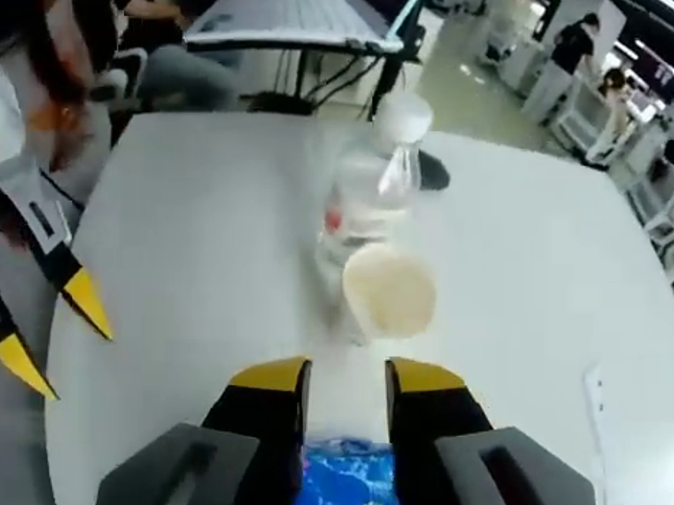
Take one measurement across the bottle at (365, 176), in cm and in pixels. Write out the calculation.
True size ≈ 5.5 cm
Opposite edges: (336, 168), (415, 190)
Size in pixels = √((415 − 336)² + (190 − 168)²) = 82 px
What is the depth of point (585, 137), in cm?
187.3
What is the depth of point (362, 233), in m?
0.216
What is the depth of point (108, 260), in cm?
23.4
